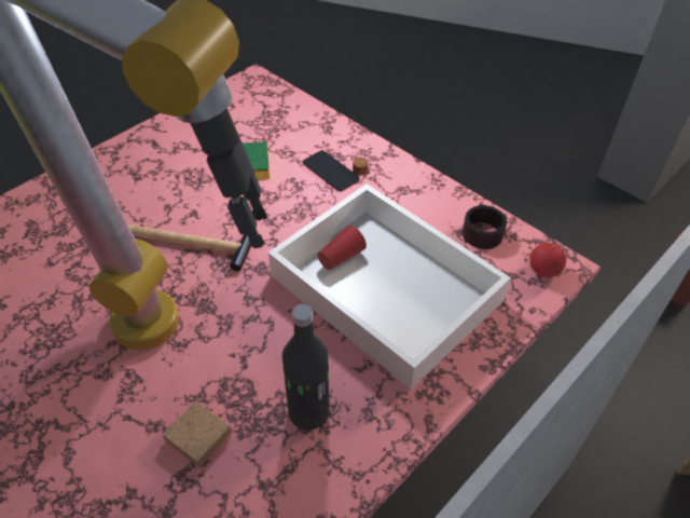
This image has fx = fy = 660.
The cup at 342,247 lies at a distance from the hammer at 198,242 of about 0.32 m.
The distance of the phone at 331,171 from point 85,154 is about 0.73 m.
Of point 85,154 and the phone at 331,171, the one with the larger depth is the phone at 331,171.
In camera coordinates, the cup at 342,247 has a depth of 1.41 m.
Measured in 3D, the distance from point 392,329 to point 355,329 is 0.10 m.
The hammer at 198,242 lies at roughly 1.47 m from the camera.
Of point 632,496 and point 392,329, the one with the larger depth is point 632,496.
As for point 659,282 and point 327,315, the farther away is point 327,315.
